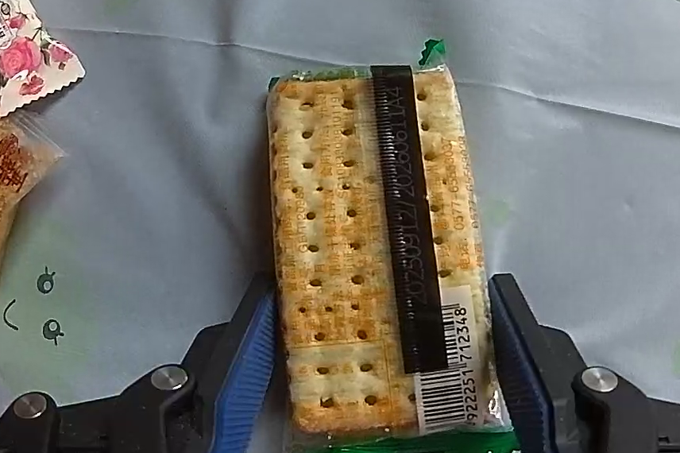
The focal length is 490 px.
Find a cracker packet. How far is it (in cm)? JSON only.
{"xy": [377, 232], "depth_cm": 10.9}
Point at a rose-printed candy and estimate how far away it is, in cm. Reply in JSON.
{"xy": [33, 63], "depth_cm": 13.1}
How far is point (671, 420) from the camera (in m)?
0.065
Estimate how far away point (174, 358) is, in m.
0.114
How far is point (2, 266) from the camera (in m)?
0.120
